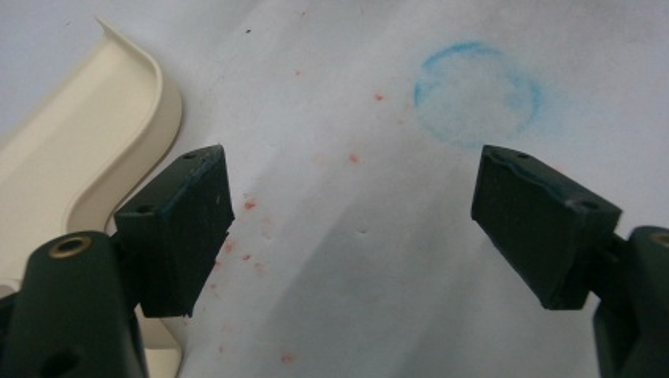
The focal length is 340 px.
Prompt: Check whether the distance from the camera to the spot at pixel [190, 301] is below 6 inches. Write 1 for yes and 0 for no.
Response: 1

Prompt: Give me the depth of the spot at pixel [259, 191]. Reply in plain English.
Response: Its depth is about 5.4 inches.

Prompt: Depth estimate for the spot at pixel [201, 240], please. Reply in plain English.
Response: Approximately 3.2 inches.

